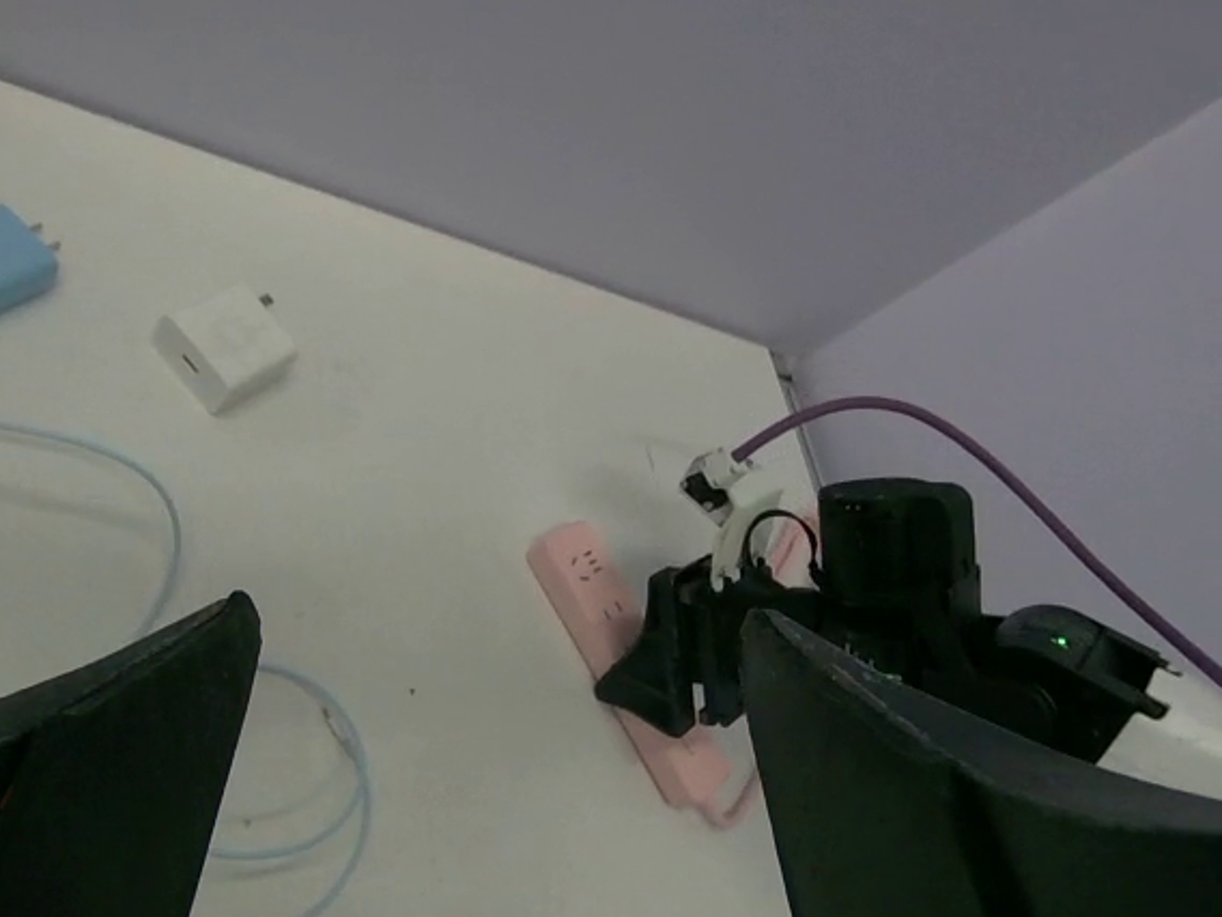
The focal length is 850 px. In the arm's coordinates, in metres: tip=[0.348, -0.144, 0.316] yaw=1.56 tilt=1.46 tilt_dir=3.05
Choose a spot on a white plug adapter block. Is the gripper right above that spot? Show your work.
White plug adapter block: at (224, 345)
Going straight down, the gripper lands at: (88, 855)
Error right in the picture ≈ -0.009 m (measured parallel to the ground, though from here the point appears right of the landing spot)
Error up in the picture ≈ 0.257 m
Picture right, in the arm's axes = (cos(yaw), sin(yaw)) = (cos(1.56), sin(1.56)) = (0.011, 1.000)
Picture up, in the arm's axes = (-sin(yaw), cos(yaw)) = (-1.000, 0.011)
Move = error right × picture right + error up × picture up = -0.009 × (0.011, 1.000) + 0.257 × (-1.000, 0.011) = (-0.257, -0.006) m
Target = tip + move = (0.348, -0.144) + (-0.257, -0.006) = (0.091, -0.150) m
Distance to move = √((-0.257)² + (-0.006)²) = 0.257 m
Lined up (within 0.02 m)? 0.257 ≥ 0.02, so no
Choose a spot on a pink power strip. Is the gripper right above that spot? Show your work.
Pink power strip: at (569, 560)
Going straight down, the gripper lands at: (88, 855)
Error right in the picture ≈ 0.247 m
Error up in the picture ≈ 0.220 m
Picture right, in the arm's axes = (cos(yaw), sin(yaw)) = (cos(1.56), sin(1.56)) = (0.011, 1.000)
Picture up, in the arm's axes = (-sin(yaw), cos(yaw)) = (-1.000, 0.011)
Move = error right × picture right + error up × picture up = 0.247 × (0.011, 1.000) + 0.220 × (-1.000, 0.011) = (-0.217, 0.249) m
Target = tip + move = (0.348, -0.144) + (-0.217, 0.249) = (0.131, 0.105) m
Distance to move = √((-0.217)² + 0.249²) = 0.330 m
Lined up (within 0.02 m)? 0.330 ≥ 0.02, so no
